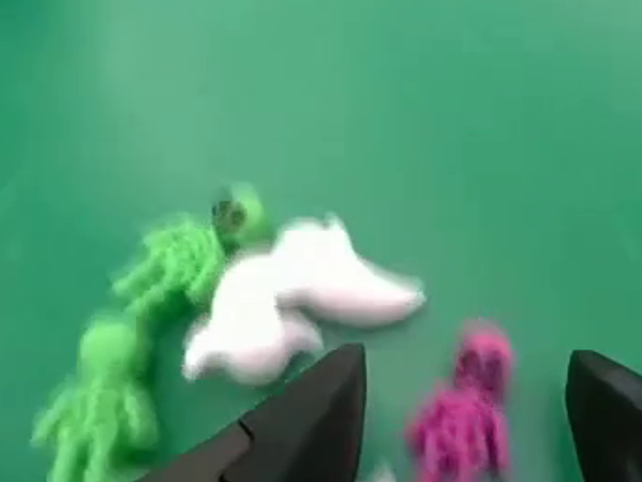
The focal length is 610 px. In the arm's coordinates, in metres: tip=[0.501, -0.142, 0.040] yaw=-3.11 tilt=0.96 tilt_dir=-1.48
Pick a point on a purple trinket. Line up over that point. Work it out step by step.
Purple trinket: at (460, 421)
Going straight down, the gripper lands at: (468, 406)
Offset right in the picture ≈ -0.001 m
Offset up in the picture ≈ -0.003 m
Picture right, in the arm's axes = (cos(yaw), sin(yaw)) = (cos(-3.11), sin(-3.11)) = (-1.000, -0.032)
Picture up, in the arm's axes = (-sin(yaw), cos(yaw)) = (0.032, -1.000)
Move = offset right × picture right + offset up × picture up = -0.001 × (-1.000, -0.032) + (-0.003) × (0.032, -1.000) = (0.001, 0.003) m
New position = tip + move = (0.501, -0.142) + (0.001, 0.003) = (0.502, -0.139) m
Distance to move = √(0.001² + 0.003²) = 0.003 m
Lined up before the move (within 0.02 m)? 0.003 < 0.02, so yes
